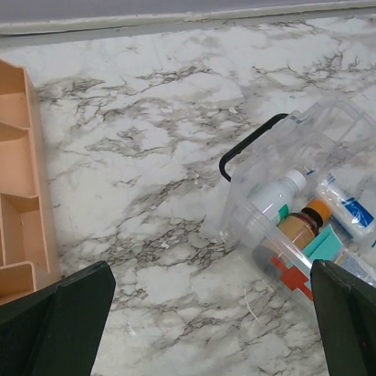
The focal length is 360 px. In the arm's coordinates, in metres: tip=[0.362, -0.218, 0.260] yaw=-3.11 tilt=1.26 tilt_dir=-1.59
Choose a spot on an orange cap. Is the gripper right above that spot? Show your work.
Orange cap: at (321, 210)
Spot straight below the gripper: (184, 328)
Error right in the image: about 0.147 m
Error up in the image: about 0.126 m
Image right, in the arm's axes = (cos(yaw), sin(yaw)) = (cos(-3.11), sin(-3.11)) = (-1.000, -0.032)
Image up, in the arm's axes = (-sin(yaw), cos(yaw)) = (0.032, -1.000)
Move = error right * image right + error up * image up = 0.147 * (-1.000, -0.032) + 0.126 * (0.032, -1.000) = (-0.143, -0.131) m
Goal = tip + move = (0.362, -0.218) + (-0.143, -0.131) = (0.219, -0.349) m
Distance to move = sqrt((-0.143)^2 + (-0.131)^2) = 0.194 m
Lined up (within 0.02 m)? 0.194 >= 0.02, so no
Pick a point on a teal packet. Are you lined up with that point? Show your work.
Teal packet: at (328, 247)
Spot straight below the gripper: (184, 328)
Error right in the image: about 0.149 m
Error up in the image: about 0.081 m
Image right, in the arm's axes = (cos(yaw), sin(yaw)) = (cos(-3.11), sin(-3.11)) = (-1.000, -0.032)
Image up, in the arm's axes = (-sin(yaw), cos(yaw)) = (0.032, -1.000)
Move = error right * image right + error up * image up = 0.149 * (-1.000, -0.032) + 0.081 * (0.032, -1.000) = (-0.146, -0.086) m
Goal = tip + move = (0.362, -0.218) + (-0.146, -0.086) = (0.216, -0.304) m
Distance to move = sqrt((-0.146)^2 + (-0.086)^2) = 0.169 m
Lined up (within 0.02 m)? 0.169 >= 0.02, so no
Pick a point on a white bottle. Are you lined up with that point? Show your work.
White bottle: at (271, 194)
Spot straight below the gripper: (184, 328)
Error right in the image: about 0.086 m
Error up in the image: about 0.137 m
Image right, in the arm's axes = (cos(yaw), sin(yaw)) = (cos(-3.11), sin(-3.11)) = (-1.000, -0.032)
Image up, in the arm's axes = (-sin(yaw), cos(yaw)) = (0.032, -1.000)
Move = error right * image right + error up * image up = 0.086 * (-1.000, -0.032) + 0.137 * (0.032, -1.000) = (-0.082, -0.140) m
Goal = tip + move = (0.362, -0.218) + (-0.082, -0.140) = (0.280, -0.358) m
Distance to move = sqrt((-0.082)^2 + (-0.140)^2) = 0.162 m
Lined up (within 0.02 m)? 0.162 >= 0.02, so no
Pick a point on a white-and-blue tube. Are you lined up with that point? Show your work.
White-and-blue tube: at (346, 205)
Spot straight below the gripper: (184, 328)
Error right in the image: about 0.178 m
Error up in the image: about 0.134 m
Image right, in the arm's axes = (cos(yaw), sin(yaw)) = (cos(-3.11), sin(-3.11)) = (-1.000, -0.032)
Image up, in the arm's axes = (-sin(yaw), cos(yaw)) = (0.032, -1.000)
Move = error right * image right + error up * image up = 0.178 * (-1.000, -0.032) + 0.134 * (0.032, -1.000) = (-0.174, -0.140) m
Goal = tip + move = (0.362, -0.218) + (-0.174, -0.140) = (0.188, -0.358) m
Distance to move = sqrt((-0.174)^2 + (-0.140)^2) = 0.223 m
Lined up (within 0.02 m)? 0.223 >= 0.02, so no
